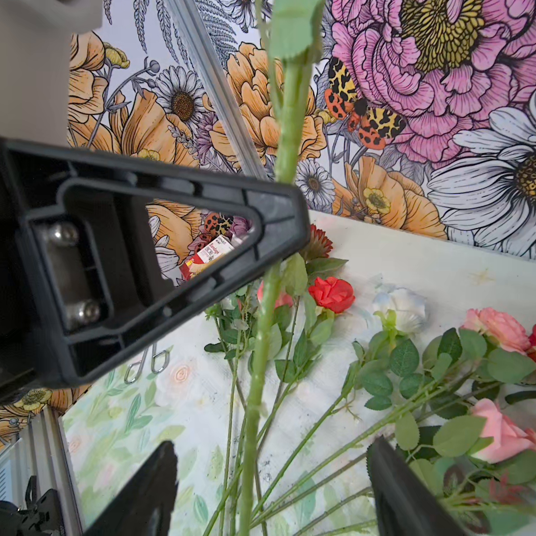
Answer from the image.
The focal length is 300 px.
does the red flower at 331,293 fall within 60 centimeters of gripper tips
Answer yes or no. yes
